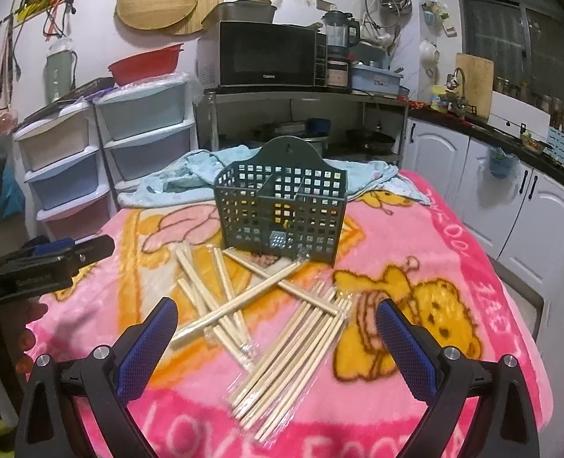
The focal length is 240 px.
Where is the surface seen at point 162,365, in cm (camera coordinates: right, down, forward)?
(-12.7, 14.5, 20.6)

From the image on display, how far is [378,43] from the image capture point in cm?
107.8

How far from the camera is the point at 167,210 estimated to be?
0.48m

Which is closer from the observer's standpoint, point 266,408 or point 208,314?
point 266,408

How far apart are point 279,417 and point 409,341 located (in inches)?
6.30

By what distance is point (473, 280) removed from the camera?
0.985 ft

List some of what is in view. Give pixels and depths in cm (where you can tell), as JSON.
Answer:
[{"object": "dark green perforated utensil holder", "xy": [283, 215]}, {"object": "crumpled light blue cloth", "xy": [200, 172], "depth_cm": 55.1}, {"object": "pink cartoon blanket", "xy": [457, 259], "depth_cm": 33.0}, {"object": "microwave", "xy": [263, 57], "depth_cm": 71.6}]

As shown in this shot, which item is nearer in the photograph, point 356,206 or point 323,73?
point 356,206

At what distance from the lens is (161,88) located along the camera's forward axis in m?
0.60

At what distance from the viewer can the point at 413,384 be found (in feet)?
0.22

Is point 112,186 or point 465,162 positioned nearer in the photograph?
point 112,186

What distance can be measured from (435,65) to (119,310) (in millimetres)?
2140

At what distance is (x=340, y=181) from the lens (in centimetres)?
33.8

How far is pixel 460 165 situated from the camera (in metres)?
1.06

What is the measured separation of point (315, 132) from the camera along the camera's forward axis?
1108mm

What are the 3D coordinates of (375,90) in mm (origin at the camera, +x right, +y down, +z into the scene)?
(518, -762, 1110)

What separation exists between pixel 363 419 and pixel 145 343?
0.667ft

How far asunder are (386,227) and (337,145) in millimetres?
1125
